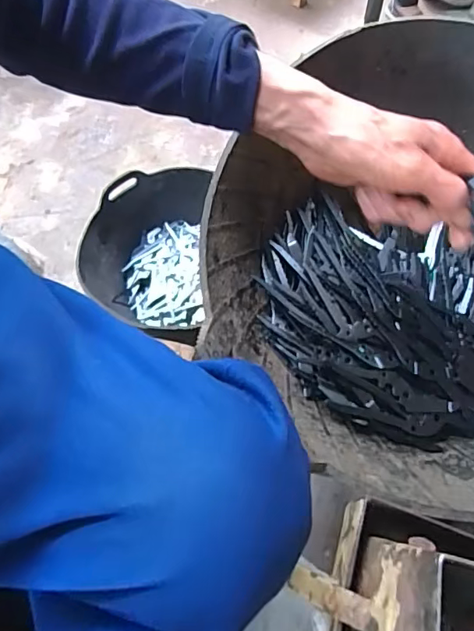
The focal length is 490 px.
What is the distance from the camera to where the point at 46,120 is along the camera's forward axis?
1.587 meters

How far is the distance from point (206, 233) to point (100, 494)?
0.240 metres

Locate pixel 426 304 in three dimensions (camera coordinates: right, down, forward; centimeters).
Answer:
(20.3, -1.6, 51.3)

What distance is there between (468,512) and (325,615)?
116 mm

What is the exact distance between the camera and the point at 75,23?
288mm

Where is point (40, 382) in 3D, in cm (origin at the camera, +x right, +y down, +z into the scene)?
(-9.2, 2.6, 26.6)

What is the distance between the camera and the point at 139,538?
9.25 inches

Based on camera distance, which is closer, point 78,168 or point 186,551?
point 186,551

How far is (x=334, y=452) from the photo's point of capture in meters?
0.410

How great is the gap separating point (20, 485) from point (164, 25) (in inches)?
10.29

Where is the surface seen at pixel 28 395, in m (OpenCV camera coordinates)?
(-0.097, 0.032, 0.266)

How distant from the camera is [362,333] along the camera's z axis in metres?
0.487

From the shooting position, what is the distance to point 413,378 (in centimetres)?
46.9

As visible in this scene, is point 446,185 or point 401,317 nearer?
point 446,185

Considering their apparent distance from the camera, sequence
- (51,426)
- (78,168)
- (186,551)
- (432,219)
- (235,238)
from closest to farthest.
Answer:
(186,551) → (51,426) → (432,219) → (235,238) → (78,168)

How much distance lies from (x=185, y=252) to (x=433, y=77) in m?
0.887

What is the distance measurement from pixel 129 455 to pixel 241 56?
226mm

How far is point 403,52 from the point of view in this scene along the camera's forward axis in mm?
459

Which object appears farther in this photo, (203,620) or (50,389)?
(50,389)

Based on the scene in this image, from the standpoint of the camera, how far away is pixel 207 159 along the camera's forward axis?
147.4 centimetres

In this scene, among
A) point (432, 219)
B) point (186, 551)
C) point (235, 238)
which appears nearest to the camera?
point (186, 551)

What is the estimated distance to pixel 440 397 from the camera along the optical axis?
46.4cm

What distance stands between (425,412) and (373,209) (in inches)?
8.44
